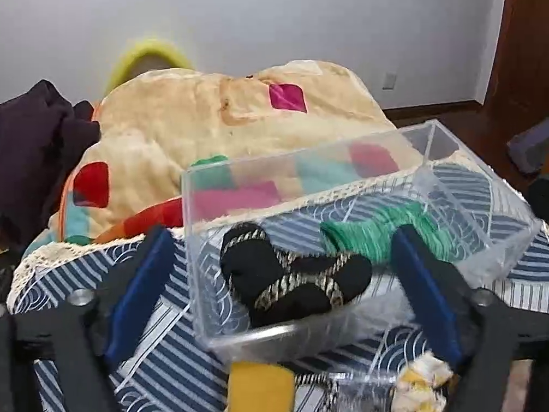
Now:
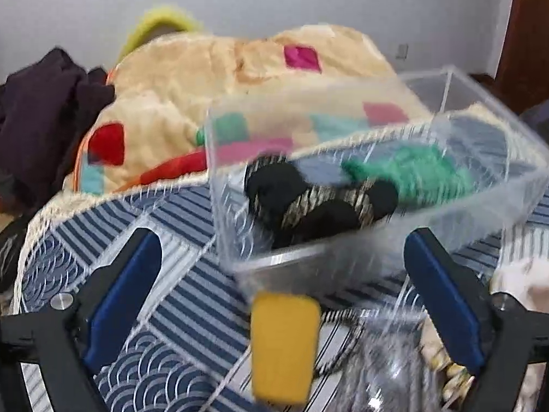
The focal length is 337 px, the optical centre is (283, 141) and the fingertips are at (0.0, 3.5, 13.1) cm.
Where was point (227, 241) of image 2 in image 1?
[202, 311]
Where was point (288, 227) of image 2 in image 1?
[261, 309]
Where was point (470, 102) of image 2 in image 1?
[454, 150]
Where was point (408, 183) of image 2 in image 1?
[386, 245]
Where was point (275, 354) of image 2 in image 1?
out of view
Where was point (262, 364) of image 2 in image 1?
out of view
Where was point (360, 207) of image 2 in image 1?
[331, 291]
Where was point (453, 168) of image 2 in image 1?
[434, 227]
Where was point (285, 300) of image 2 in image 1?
[260, 369]
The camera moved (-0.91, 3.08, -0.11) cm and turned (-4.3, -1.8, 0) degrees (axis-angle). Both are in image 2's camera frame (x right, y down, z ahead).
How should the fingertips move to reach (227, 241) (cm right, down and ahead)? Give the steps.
In image 1: (202, 311)
Lens distortion: too large to triangulate
Depth by eye ≈ 17.3 cm
Right of the camera ≈ -3.0 cm
Down from the camera ≈ 5.4 cm
Offset = (right, down, depth) - fingertips = (-3.0, 5.4, 17.3) - (0.0, 3.5, 13.1) = (-3.0, 1.9, 4.2) cm
Between the fingers? no
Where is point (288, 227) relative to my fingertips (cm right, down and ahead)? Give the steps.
In image 1: (261, 309)
Lens distortion: too large to triangulate
Depth by eye ≈ 16.4 cm
Right of the camera = (x - centre x) × depth / focal length = (288 - 283) × 16.4 / 337 = 0.2 cm
Down from the camera = (y - centre y) × depth / focal length = (227 - 141) × 16.4 / 337 = 4.2 cm
Offset = (right, down, depth) - fingertips = (0.2, 4.2, 16.4) - (0.0, 3.5, 13.1) = (0.2, 0.7, 3.3) cm
Between the fingers? no
